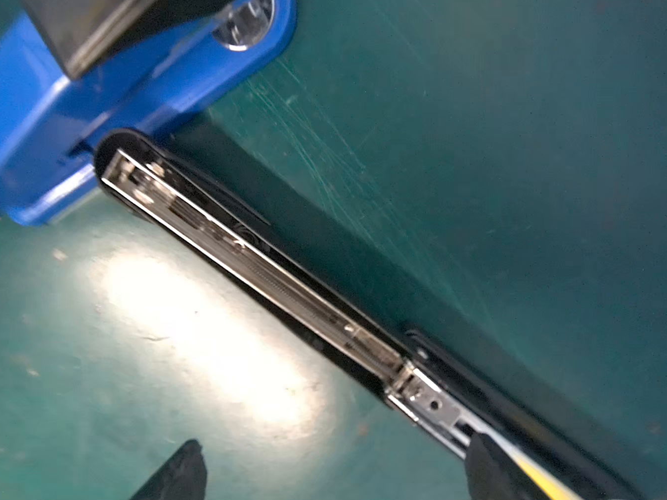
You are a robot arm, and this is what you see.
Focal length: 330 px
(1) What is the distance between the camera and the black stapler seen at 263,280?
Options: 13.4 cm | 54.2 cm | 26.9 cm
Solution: 13.4 cm
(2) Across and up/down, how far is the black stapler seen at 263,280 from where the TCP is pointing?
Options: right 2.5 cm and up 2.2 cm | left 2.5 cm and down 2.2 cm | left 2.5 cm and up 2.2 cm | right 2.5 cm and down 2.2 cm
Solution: left 2.5 cm and up 2.2 cm
